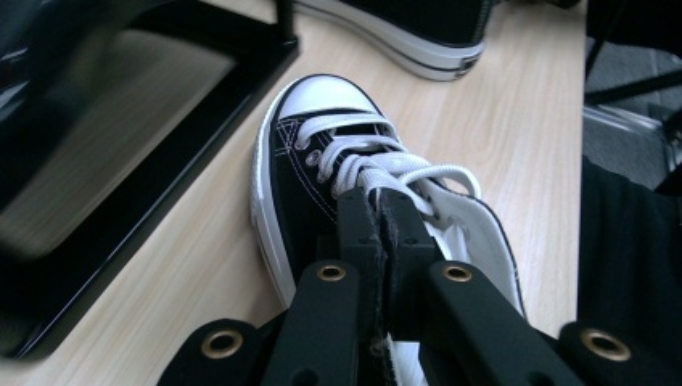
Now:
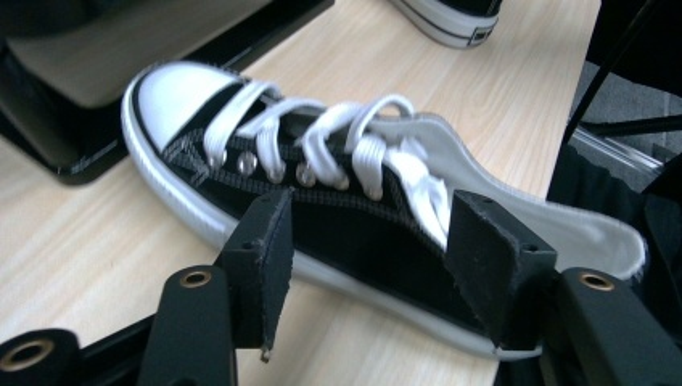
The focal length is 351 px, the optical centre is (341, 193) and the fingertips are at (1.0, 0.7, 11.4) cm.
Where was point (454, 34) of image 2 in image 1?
[440, 68]
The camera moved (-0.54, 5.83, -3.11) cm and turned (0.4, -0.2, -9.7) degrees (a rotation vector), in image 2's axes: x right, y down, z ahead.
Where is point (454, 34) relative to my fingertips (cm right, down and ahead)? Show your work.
In image 1: (440, 68)
Lens distortion: small
With the camera's turn undone = (440, 68) rotated by (-0.4, 0.2, 9.7) degrees = (461, 89)
Disparity in y = 89 - 34 = 55 px
Pixels from centre = 89 - 193 = -104 px
Depth = (focal length × move down - pixels from centre × move ahead) / disparity = (351 × 5.83 - (-104) × (-3.11)) / 55 = (2046.33 - 323.44) / 55 = 1722.89 / 55 = 31.3 cm
Right of the camera ≈ 10.2 cm
Down from the camera ≈ -14.3 cm
From the fingertips = (right, down, depth) - fingertips = (10.2, -14.3, 31.3) - (1.0, 0.7, 11.4) = (9.2, -15.0, 19.9) cm
If I closed now, would that point be between the fingertips? no
